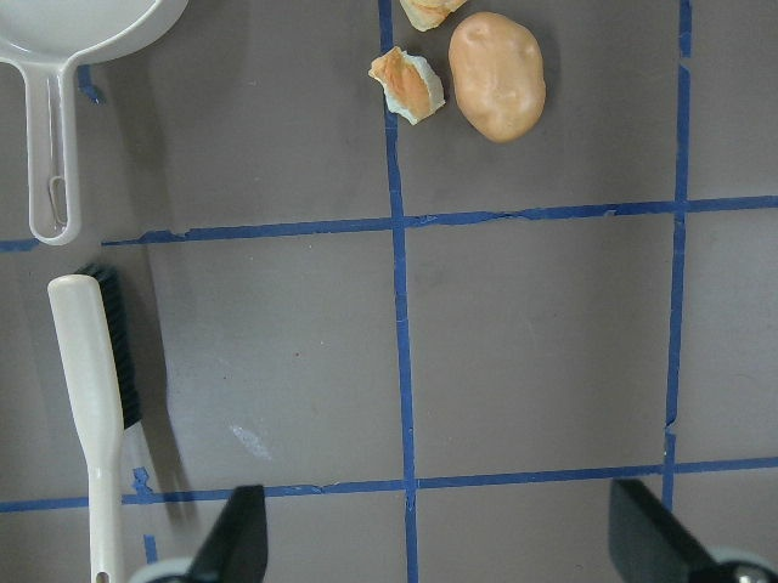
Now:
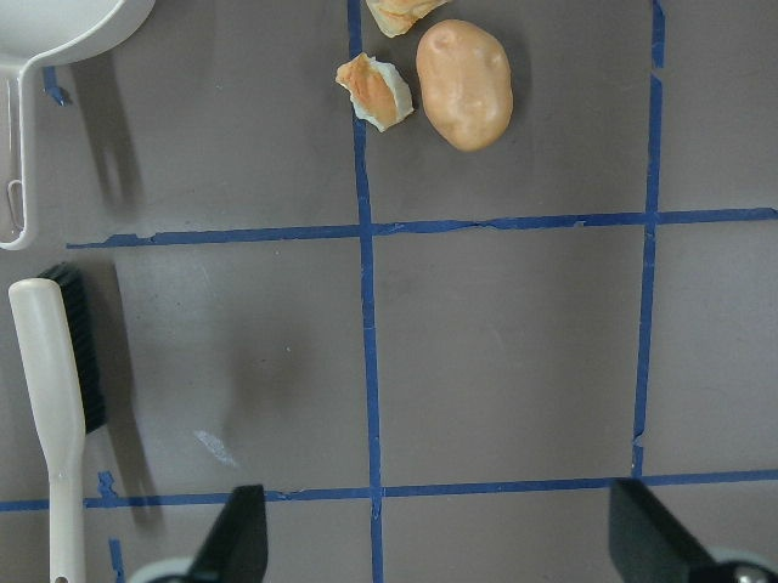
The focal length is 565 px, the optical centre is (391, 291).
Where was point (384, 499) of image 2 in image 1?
[418, 491]
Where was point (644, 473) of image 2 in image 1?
[677, 460]
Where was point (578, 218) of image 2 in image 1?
[608, 207]
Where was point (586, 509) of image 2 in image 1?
hidden
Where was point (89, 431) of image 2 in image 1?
[125, 428]
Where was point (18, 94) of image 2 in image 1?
[59, 91]
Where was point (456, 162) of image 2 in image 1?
[487, 153]
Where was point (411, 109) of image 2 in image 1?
[443, 102]
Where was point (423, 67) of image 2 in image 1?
[457, 59]
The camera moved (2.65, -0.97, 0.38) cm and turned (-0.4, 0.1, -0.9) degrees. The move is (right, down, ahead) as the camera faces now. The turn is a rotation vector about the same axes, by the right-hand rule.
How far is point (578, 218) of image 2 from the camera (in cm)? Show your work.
Same point in image 1: (608, 207)
Lens distortion: small
With the camera's turn undone = (608, 207) rotated by (0.4, -0.1, 0.9) degrees = (608, 206)
Disparity in x = 608 − 578 = 30 px
Pixels from centre = 608 − 391 = 217 px
Depth = (focal length × move right − pixels from centre × move ahead) / disparity = (565 × 2.65 − 217 × 0.38) / 30 = (1497.25 − 82.46) / 30 = 1414.79 / 30 = 47.2 cm
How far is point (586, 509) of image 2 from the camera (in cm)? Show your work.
Same point in image 1: hidden, so can't triangulate
Estimated depth ≈ 51.7 cm
